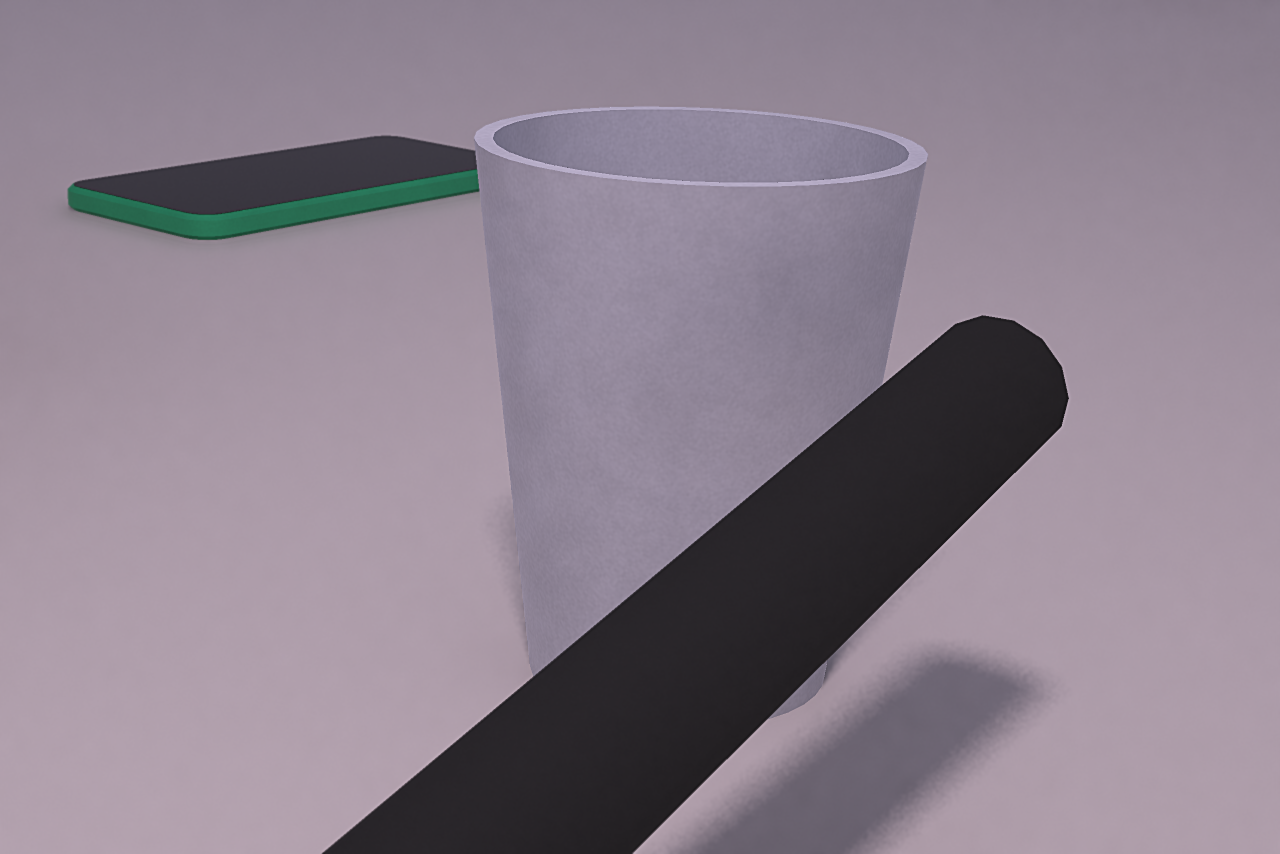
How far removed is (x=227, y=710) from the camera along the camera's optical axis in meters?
0.36

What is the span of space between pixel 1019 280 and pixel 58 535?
34.3cm

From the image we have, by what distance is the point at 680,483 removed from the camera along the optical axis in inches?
13.44

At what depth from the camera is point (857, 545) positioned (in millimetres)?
271

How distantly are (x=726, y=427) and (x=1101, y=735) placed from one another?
84 mm

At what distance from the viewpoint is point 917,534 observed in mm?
282

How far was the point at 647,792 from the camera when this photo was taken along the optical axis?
0.771 feet

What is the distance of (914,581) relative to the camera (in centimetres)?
42.7

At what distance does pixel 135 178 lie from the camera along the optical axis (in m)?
0.74

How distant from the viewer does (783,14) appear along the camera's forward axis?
52.86 inches

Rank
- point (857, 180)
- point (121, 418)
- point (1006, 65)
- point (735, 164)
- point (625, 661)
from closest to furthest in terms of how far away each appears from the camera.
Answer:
point (625, 661) < point (857, 180) < point (735, 164) < point (121, 418) < point (1006, 65)

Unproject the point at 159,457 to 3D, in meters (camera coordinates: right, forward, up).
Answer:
(-0.105, 0.483, -0.007)

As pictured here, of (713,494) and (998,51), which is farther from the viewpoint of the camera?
(998,51)

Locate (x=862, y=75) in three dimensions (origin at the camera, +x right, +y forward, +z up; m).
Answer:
(0.111, 1.100, 0.175)

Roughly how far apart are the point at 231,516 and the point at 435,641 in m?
0.08

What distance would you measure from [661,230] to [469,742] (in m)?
0.12

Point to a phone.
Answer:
[280,187]

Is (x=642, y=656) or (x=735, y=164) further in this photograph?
(x=735, y=164)
